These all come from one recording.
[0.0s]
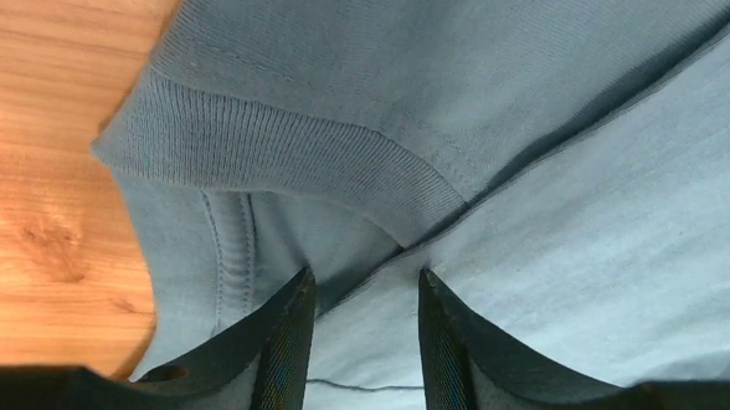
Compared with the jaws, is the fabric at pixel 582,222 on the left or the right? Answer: right
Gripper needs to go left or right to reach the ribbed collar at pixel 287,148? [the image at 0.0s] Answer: left
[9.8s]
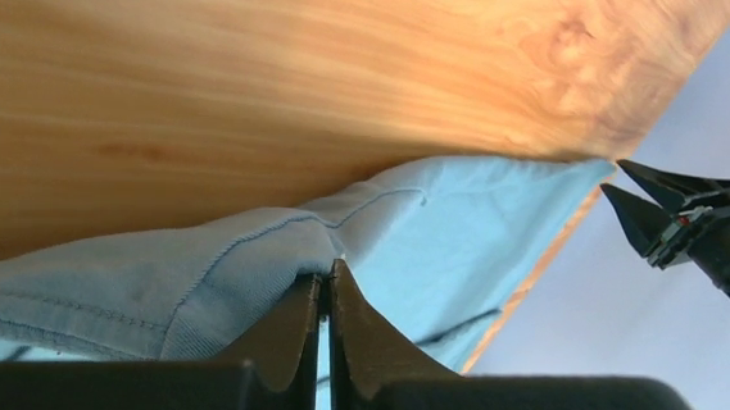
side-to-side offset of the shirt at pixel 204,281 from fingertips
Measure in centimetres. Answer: left: 3
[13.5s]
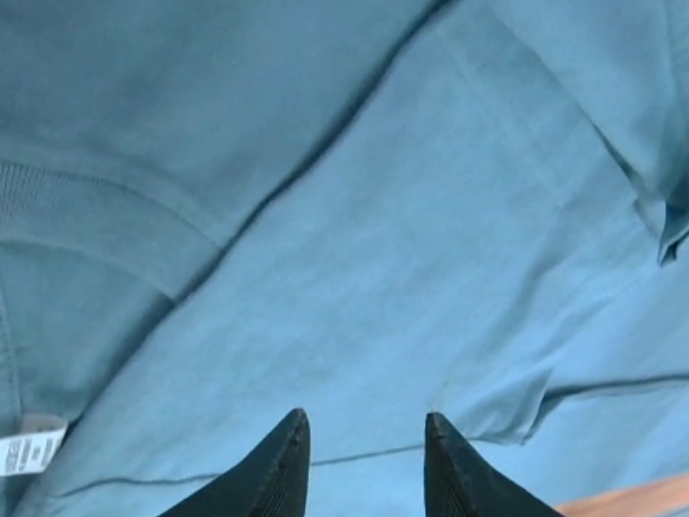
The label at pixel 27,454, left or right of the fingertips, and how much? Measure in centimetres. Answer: left: 10
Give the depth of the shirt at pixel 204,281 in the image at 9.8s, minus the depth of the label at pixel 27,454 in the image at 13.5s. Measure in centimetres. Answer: -5
